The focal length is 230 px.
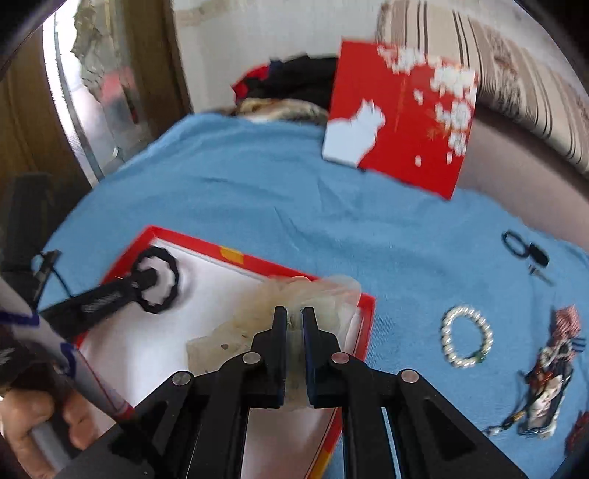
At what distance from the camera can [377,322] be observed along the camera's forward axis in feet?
0.600

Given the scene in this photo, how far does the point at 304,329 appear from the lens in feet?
0.326

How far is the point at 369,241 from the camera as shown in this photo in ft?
0.781

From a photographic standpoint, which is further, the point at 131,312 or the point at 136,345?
the point at 131,312

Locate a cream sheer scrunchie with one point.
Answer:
(324,291)

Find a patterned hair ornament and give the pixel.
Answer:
[552, 383]

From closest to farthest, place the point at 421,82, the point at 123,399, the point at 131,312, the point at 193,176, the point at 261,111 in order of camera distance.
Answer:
the point at 123,399 < the point at 131,312 < the point at 421,82 < the point at 193,176 < the point at 261,111

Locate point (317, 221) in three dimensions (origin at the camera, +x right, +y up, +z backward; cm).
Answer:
(3.0, 3.7, -25.9)

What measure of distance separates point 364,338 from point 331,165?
29.0 centimetres

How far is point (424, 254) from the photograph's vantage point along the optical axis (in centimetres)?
22.2

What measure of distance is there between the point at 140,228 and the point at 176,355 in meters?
0.209

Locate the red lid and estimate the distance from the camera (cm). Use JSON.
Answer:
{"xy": [401, 114], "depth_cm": 27.2}

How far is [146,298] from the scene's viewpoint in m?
0.196

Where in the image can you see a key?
[525,251]

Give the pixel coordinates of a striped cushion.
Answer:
[497,48]

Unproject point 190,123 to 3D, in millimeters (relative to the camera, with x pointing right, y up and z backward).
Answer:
(-267, 346, -485)

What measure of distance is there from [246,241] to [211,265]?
0.048m

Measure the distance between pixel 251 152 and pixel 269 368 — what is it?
0.400 metres

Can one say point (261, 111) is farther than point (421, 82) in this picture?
Yes

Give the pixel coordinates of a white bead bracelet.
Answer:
(466, 335)

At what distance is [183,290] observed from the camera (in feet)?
0.668

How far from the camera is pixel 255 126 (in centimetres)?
45.0

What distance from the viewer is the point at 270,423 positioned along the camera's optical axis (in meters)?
0.133
